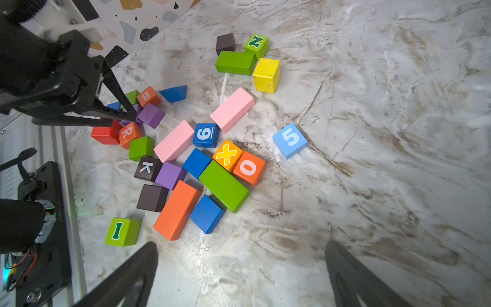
Sighting down the gripper, is the long green block at pixel 217,179 within 3 cm of that line? (Y/N)
N
Which of the plain yellow block at pixel 266,74 and the dark brown block at pixel 225,41 has the smaller distance to the fingertips? Answer in a sentence.
Between the plain yellow block at pixel 266,74 and the dark brown block at pixel 225,41, my fingertips are closest to the plain yellow block.
Approach-axis distance from fingertips to the long green block at pixel 217,179, please. (in centimetres) Answer in a sentence.
In the pointing direction, the distance still to close between the jaws and the long green block at pixel 217,179 is 10.8 cm.
